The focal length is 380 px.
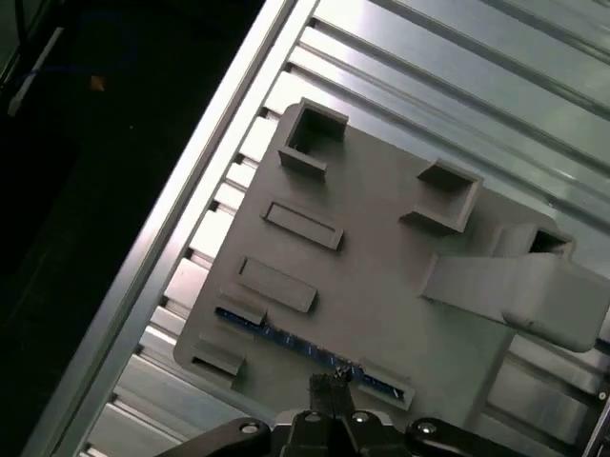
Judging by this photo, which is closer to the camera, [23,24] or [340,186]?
[340,186]

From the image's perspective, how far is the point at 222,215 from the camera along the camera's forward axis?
27.9cm

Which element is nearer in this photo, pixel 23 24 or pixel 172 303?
pixel 172 303

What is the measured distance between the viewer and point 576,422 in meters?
0.271

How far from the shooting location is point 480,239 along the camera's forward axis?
0.884 ft

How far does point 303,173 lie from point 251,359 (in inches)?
5.39

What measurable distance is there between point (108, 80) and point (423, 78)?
1.079m

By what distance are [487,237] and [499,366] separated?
3.64 inches

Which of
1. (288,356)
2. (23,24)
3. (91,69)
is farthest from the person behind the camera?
(91,69)

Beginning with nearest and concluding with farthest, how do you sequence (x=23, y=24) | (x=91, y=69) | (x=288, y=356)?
(x=288, y=356), (x=23, y=24), (x=91, y=69)

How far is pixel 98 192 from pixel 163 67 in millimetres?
403

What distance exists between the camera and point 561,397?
0.272 meters

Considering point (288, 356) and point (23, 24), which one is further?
point (23, 24)

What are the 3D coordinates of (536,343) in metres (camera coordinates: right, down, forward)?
(0.171, 0.081, 0.275)

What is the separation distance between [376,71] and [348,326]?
0.189 meters

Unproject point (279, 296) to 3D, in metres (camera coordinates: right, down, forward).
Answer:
(-0.016, 0.043, 0.258)

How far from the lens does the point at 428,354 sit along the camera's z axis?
0.267 metres

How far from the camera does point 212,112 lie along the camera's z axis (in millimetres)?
281

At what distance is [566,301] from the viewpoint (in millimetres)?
131

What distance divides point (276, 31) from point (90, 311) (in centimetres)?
101.2

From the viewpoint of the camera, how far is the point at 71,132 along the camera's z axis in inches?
42.14

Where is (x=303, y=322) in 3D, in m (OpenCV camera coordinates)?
(0.000, 0.063, 0.268)

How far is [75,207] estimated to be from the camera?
3.457ft
